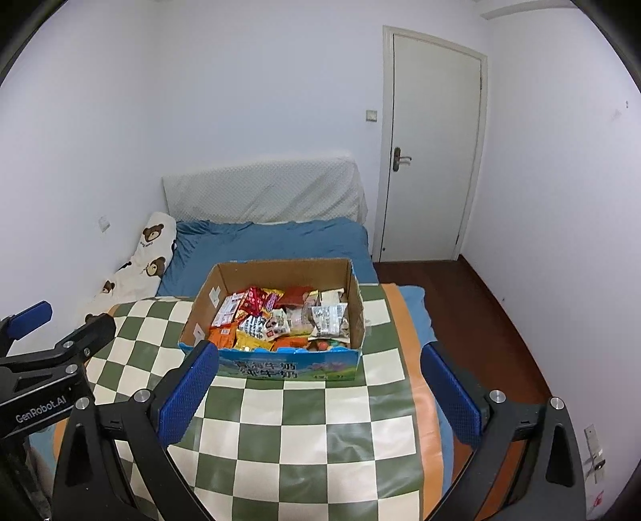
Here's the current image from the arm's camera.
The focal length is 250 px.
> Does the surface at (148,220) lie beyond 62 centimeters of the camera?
Yes.
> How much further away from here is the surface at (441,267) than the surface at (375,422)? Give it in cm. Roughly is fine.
Estimated 173 centimeters.
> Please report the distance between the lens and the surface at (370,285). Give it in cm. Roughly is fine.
Depth: 65 centimeters.
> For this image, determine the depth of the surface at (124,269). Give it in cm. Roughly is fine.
The surface at (124,269) sits about 114 centimeters away.
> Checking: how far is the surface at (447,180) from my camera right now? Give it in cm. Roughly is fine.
I'd say 171 centimeters.
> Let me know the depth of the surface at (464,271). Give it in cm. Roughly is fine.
203 centimeters from the camera.
